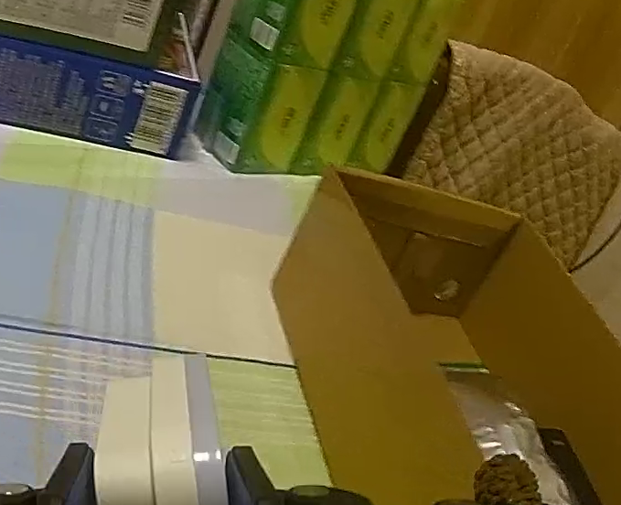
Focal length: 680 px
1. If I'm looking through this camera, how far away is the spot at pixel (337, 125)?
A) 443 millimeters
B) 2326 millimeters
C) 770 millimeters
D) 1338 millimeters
C) 770 millimeters
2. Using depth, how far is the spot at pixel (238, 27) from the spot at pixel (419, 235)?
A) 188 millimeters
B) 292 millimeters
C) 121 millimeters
B) 292 millimeters
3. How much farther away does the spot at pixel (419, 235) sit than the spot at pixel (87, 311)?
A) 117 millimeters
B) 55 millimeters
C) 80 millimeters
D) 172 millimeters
A) 117 millimeters
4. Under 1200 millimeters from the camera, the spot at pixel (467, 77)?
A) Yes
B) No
A) Yes
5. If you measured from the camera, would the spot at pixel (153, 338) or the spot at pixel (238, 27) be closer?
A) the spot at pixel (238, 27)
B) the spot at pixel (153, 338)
B) the spot at pixel (153, 338)
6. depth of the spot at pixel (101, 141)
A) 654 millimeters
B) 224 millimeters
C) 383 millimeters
A) 654 millimeters
